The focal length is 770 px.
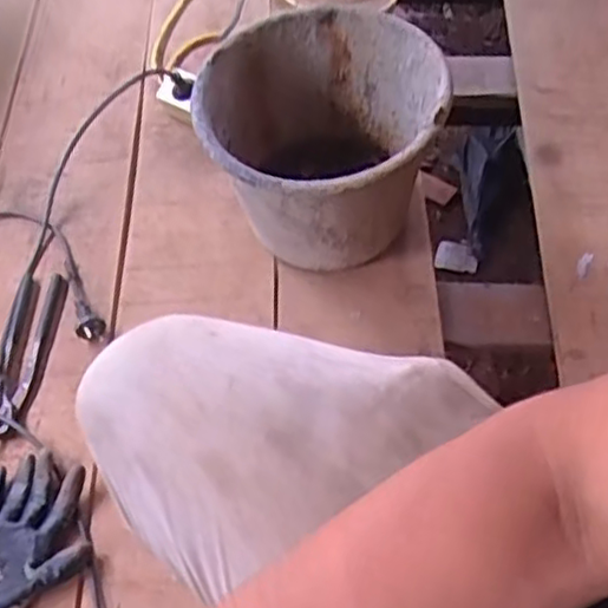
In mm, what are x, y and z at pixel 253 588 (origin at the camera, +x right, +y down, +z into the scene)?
(-22, 123, 323)

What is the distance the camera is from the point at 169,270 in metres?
0.969

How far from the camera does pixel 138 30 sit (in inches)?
49.75

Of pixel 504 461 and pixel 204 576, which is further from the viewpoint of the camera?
pixel 204 576

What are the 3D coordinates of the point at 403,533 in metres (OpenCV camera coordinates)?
(0.040, 0.093, 0.304)

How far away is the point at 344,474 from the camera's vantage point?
403 mm

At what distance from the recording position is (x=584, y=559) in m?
0.297

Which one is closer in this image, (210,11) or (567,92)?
(567,92)

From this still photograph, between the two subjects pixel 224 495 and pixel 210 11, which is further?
pixel 210 11

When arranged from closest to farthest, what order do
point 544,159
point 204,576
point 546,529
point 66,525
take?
1. point 546,529
2. point 204,576
3. point 66,525
4. point 544,159

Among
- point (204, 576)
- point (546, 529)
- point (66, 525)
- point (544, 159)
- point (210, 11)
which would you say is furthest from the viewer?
point (210, 11)

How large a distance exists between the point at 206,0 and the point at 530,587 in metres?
1.177

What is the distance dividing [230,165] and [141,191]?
28.1 centimetres

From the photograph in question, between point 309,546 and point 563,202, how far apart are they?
0.753 meters

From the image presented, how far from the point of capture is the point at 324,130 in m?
1.028

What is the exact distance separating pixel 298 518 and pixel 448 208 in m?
1.649

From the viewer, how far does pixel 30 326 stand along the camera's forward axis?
0.925m

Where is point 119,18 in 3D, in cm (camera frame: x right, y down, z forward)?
(-30.1, -46.5, 131.4)

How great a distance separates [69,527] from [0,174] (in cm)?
54.6

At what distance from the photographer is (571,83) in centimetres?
109.9

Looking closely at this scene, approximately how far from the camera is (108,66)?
121.5 cm

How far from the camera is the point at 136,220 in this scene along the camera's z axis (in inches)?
40.07

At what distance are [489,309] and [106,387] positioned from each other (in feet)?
1.830
